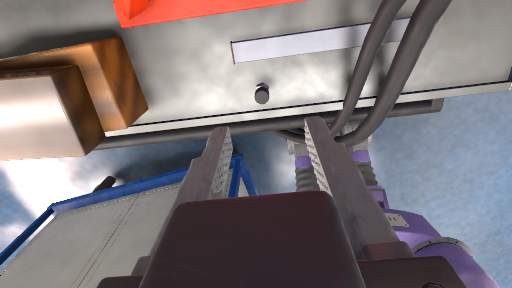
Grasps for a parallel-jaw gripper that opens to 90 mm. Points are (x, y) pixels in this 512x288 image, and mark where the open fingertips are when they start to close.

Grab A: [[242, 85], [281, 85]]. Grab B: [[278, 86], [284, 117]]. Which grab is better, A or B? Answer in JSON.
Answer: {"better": "A", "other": "slips"}

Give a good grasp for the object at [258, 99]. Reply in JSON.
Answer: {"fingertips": [[247, 89], [277, 90]]}

